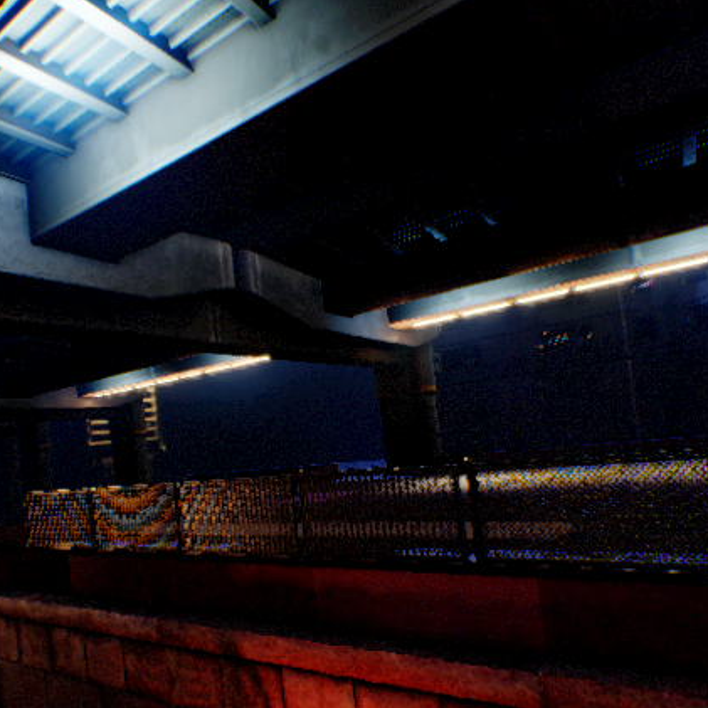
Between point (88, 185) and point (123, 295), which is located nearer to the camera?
point (88, 185)

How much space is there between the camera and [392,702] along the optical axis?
6.15 meters

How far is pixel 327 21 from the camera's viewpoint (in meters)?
8.05

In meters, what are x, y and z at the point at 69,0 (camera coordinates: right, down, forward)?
(-3.85, -4.70, 7.75)

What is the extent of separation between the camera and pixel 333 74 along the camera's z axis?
796 centimetres

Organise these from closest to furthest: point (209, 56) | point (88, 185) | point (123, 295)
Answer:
point (209, 56) < point (88, 185) < point (123, 295)

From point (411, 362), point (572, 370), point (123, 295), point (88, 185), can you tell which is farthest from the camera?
point (572, 370)

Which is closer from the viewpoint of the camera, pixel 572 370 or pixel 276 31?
pixel 276 31

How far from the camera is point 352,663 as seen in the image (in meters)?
6.30

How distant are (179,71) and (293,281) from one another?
11.0 m

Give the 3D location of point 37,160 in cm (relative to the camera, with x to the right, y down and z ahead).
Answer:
(-679, -406, 1191)

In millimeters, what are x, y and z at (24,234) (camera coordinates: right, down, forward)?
(-7171, -2517, 11868)

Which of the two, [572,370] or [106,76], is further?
[572,370]

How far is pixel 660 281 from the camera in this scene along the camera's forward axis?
36315mm

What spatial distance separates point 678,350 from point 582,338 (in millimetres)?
5769

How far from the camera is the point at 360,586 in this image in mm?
6737

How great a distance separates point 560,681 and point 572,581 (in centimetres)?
98

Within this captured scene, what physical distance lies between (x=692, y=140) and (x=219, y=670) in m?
15.9

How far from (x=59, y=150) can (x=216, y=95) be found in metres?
4.08

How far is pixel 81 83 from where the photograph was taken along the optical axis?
31.8ft

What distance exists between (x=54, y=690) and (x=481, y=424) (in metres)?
37.6

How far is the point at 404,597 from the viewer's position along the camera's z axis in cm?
641

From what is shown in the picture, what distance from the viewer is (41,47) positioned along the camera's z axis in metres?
8.98
